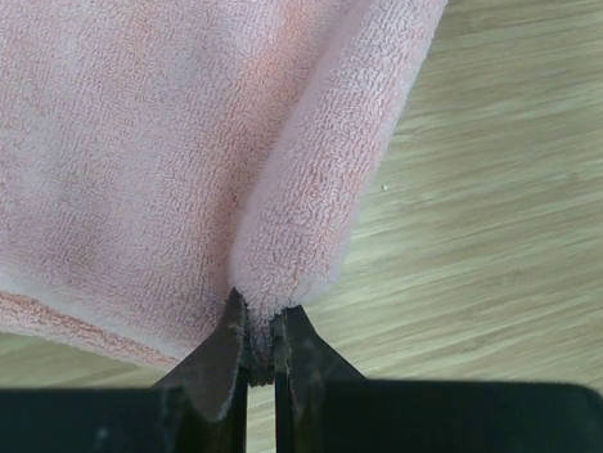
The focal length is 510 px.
<question>Verify: the point at (264, 447) has smaller depth from the camera than the point at (328, 66). (Y/N)</question>
<answer>N</answer>
<question>Given the point at (566, 215) and the point at (185, 241), return the one closer to the camera. Reply in plain English.</question>
<answer>The point at (185, 241), by the look of it.</answer>
<question>Is the point at (404, 68) further away from the camera than the point at (408, 176)? (Y/N)</question>
<answer>N</answer>
<question>Tell me how far into the scene the point at (361, 188) sits, measured from the camera. In centimeters, please. Reply in plain English.</question>
<answer>Around 14.2 centimetres.</answer>
<question>In the actual world, the point at (566, 215) is how far from the point at (264, 447) (centimeters)? Reply in plain English.</question>
<answer>Straight line: 17.6 centimetres.</answer>
